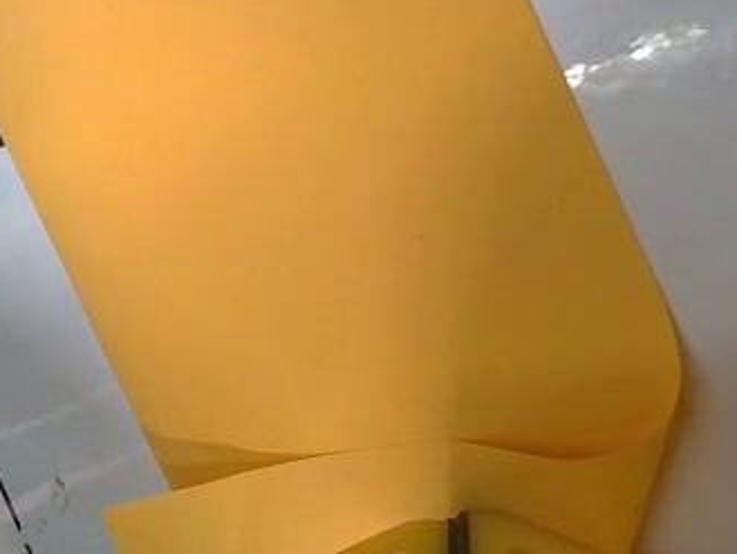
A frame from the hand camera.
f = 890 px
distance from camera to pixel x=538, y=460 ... 8.3cm.
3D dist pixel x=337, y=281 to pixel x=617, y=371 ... 3.3cm.
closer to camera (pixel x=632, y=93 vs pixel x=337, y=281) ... Pixel x=632, y=93.
